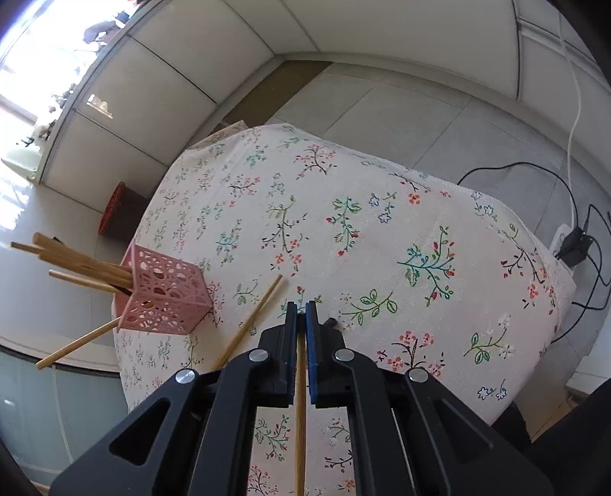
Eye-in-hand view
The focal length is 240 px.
- depth margin point x=338, y=160 over point x=440, y=423: 0.184 metres
- point x=486, y=292 z distance from camera: 0.124 metres
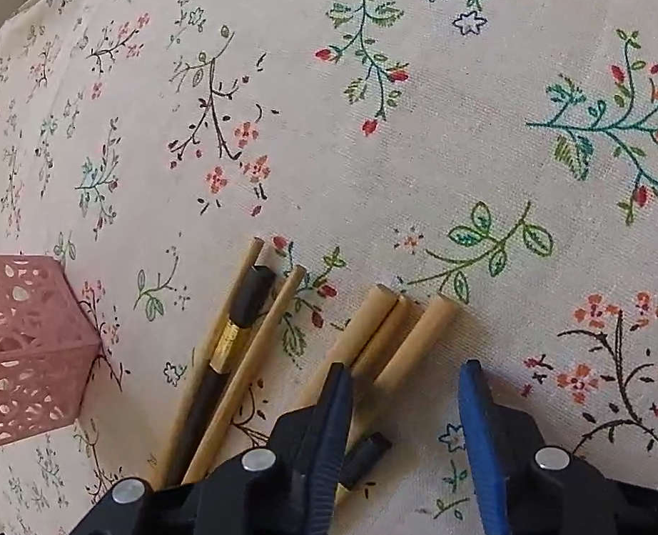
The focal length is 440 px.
- point x=263, y=146 z distance from camera: 0.150 metres
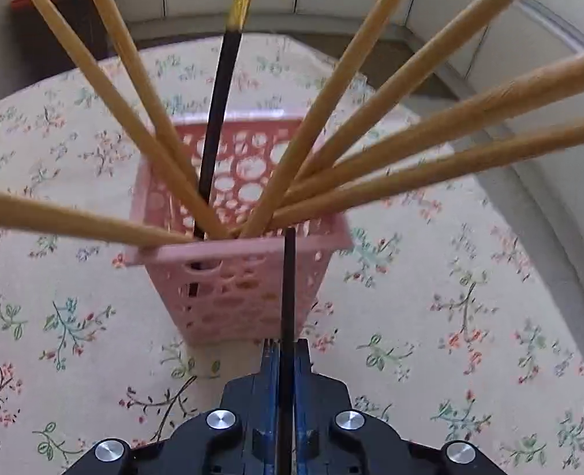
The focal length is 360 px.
- point x=107, y=126 z distance from camera: 0.289 metres
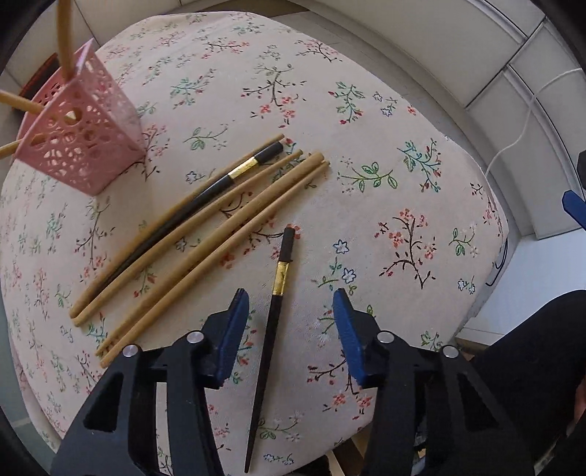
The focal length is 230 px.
- point x=464, y=101 z distance from camera: 0.382 metres
